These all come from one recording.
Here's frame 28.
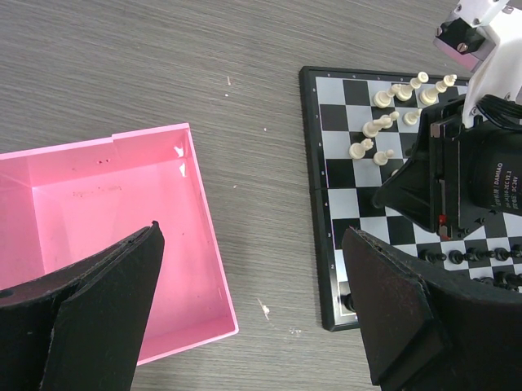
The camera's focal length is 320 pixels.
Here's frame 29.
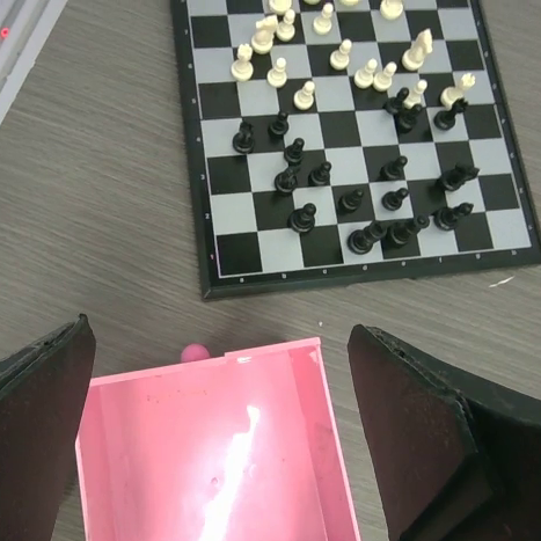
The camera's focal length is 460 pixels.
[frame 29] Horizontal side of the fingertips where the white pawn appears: right
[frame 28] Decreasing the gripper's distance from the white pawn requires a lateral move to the right.
